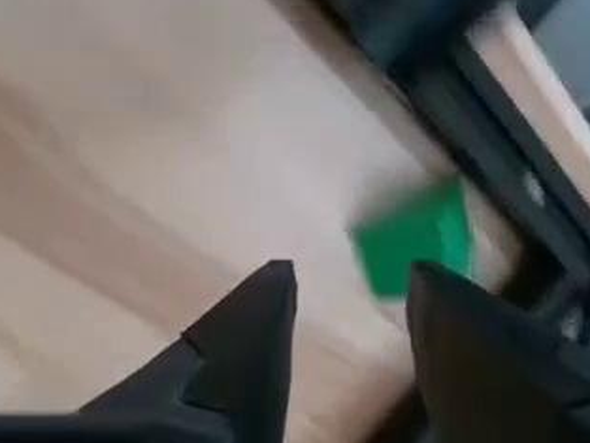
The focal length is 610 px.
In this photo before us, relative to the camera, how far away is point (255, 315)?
8.3 centimetres

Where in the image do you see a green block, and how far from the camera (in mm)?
(413, 240), 195 mm

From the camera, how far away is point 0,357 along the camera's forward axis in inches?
6.49

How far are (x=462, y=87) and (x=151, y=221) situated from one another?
9.3 centimetres

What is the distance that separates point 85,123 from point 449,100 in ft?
0.32

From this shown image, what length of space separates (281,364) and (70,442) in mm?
52

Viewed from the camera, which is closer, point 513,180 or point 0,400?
point 0,400

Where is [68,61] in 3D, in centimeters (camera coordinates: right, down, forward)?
(-5.3, -3.8, 14.3)

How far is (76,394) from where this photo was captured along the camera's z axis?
17.8 centimetres

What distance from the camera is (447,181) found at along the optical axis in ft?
0.66

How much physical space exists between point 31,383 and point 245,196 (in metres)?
0.08

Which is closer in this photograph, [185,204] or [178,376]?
[178,376]

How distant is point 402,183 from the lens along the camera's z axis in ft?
0.64

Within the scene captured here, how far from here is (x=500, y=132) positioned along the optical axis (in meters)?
0.18

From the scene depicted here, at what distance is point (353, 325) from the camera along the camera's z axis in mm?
209

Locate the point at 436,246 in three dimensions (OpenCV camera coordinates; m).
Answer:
(0.045, 0.008, 0.194)

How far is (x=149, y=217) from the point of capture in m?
0.17

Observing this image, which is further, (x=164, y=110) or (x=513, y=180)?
(x=513, y=180)

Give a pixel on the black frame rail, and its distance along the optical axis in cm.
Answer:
(442,87), 16.4 cm
